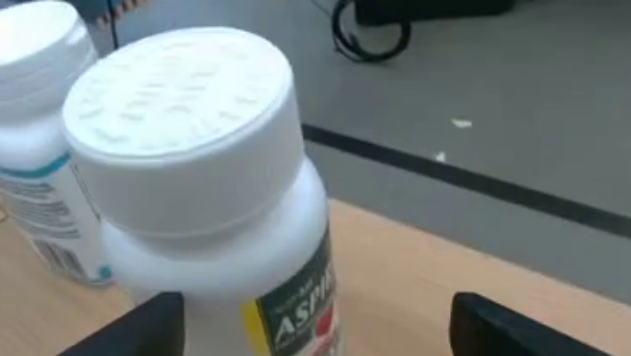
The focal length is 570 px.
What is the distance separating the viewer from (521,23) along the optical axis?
7.410ft

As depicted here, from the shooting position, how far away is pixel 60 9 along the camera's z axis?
0.539ft

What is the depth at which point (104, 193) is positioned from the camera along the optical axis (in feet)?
0.329

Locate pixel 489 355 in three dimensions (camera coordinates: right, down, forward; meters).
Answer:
(0.028, 0.028, 0.091)

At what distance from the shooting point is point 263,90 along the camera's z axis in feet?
0.335

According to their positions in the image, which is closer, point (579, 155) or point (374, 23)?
point (579, 155)

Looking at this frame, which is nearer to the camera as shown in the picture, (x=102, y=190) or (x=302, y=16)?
(x=102, y=190)

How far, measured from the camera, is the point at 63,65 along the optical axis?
15.2cm

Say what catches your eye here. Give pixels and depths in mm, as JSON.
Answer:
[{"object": "white bottle", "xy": [225, 230], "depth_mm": 102}]

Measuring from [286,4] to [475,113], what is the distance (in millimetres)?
1139

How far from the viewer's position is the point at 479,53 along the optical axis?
2.138 m

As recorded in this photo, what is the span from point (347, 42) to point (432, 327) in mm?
2110

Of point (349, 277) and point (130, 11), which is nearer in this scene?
point (349, 277)

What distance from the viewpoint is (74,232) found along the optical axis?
6.86 inches

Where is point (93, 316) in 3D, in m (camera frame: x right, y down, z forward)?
(-0.074, 0.046, 0.182)

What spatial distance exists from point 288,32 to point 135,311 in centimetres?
241.6

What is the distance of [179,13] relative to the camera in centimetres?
271.7

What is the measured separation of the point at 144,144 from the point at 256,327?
4.6cm
